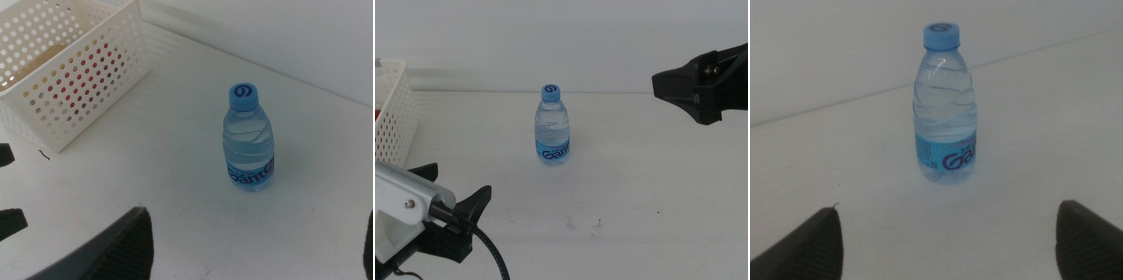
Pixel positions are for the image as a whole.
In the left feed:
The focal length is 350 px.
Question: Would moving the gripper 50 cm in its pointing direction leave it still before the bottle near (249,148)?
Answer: no

